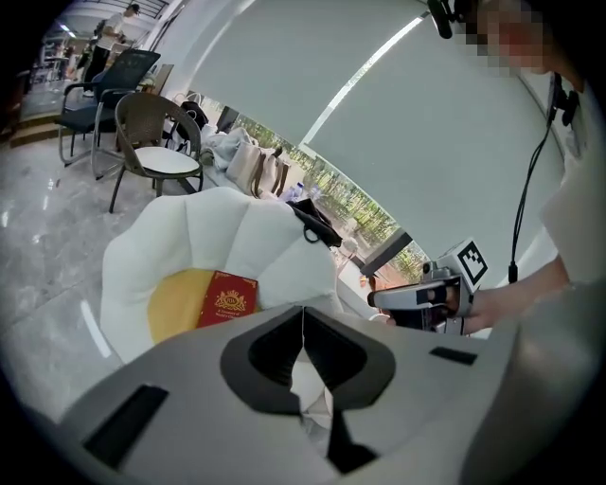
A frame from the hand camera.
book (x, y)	<228, 298>
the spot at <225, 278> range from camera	48.1 centimetres
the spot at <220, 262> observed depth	52.8 centimetres
